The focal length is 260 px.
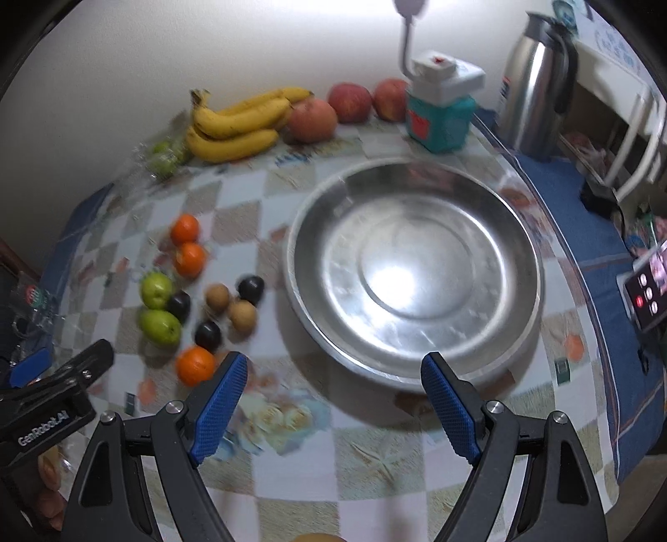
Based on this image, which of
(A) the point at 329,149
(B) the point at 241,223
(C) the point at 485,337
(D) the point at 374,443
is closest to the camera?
(D) the point at 374,443

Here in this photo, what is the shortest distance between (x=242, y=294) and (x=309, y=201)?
10.7cm

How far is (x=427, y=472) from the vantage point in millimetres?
146

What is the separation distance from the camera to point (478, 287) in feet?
0.69

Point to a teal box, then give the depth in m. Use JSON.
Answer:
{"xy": [440, 121], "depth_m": 0.255}

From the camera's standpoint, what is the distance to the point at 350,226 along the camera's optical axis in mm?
254

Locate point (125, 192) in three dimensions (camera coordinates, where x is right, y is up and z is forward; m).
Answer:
(-0.446, 0.204, 0.390)

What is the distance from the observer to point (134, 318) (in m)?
0.24

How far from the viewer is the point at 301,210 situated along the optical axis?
232 mm

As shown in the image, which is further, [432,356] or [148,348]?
[148,348]

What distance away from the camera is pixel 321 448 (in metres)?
0.17

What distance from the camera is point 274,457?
16.5 centimetres

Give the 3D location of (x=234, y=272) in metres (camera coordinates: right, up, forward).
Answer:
(-0.100, 0.015, 0.250)

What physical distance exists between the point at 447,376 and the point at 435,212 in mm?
212

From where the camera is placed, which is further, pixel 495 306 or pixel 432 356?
pixel 495 306

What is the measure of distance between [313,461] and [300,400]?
5.1 centimetres

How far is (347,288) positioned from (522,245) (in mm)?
178

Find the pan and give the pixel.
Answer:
[417, 375]

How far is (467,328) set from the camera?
194mm

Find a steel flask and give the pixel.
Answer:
[538, 84]
